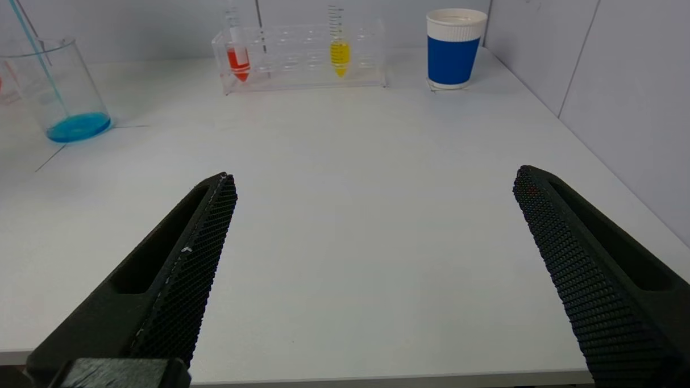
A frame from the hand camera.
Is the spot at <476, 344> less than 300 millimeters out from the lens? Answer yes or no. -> yes
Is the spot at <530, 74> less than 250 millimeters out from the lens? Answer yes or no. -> no
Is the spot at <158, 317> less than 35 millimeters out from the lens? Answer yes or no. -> no
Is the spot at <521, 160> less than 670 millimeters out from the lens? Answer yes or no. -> yes
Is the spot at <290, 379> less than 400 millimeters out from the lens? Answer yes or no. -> yes
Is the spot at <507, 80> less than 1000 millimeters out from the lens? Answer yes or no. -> yes
